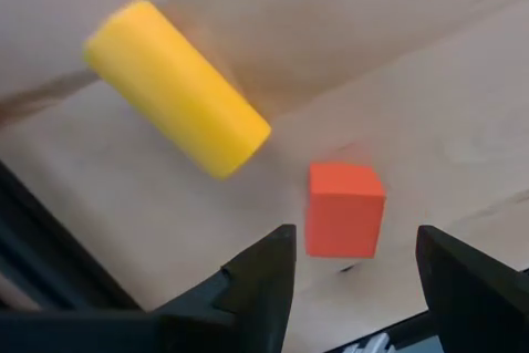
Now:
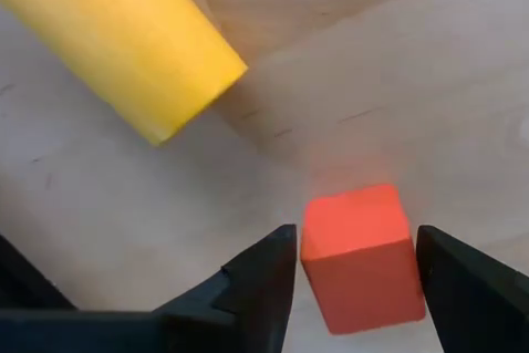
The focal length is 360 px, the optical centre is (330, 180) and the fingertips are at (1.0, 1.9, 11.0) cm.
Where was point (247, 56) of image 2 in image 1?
[269, 120]
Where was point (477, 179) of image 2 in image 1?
[424, 182]
